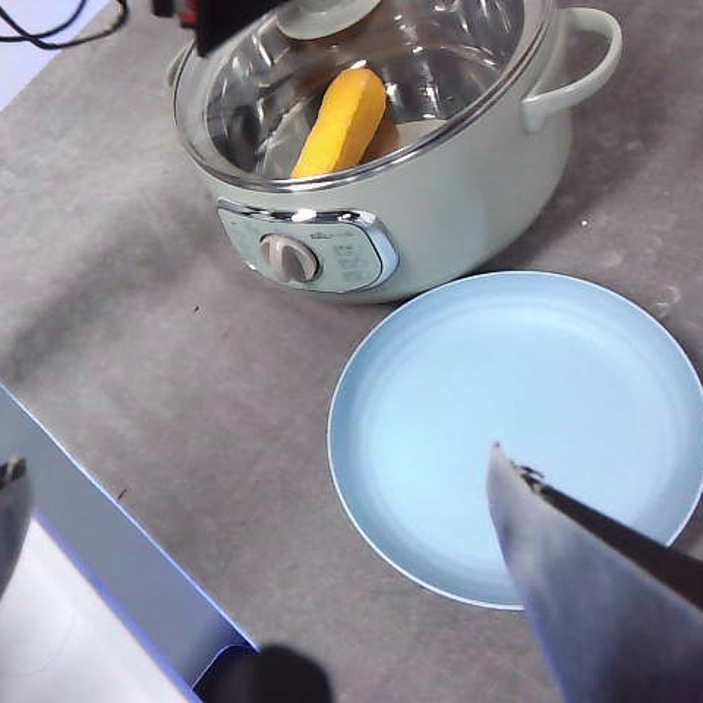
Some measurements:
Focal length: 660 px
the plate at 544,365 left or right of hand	Right.
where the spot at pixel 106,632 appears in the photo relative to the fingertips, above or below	Below.
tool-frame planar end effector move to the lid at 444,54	Right: 5 in; up: 4 in.
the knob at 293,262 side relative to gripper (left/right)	Right.
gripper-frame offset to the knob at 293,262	Right: 1 in; down: 1 in; forward: 11 in.
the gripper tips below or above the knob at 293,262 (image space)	Below.
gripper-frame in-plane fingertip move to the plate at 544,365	Right: 7 in; down: 3 in.
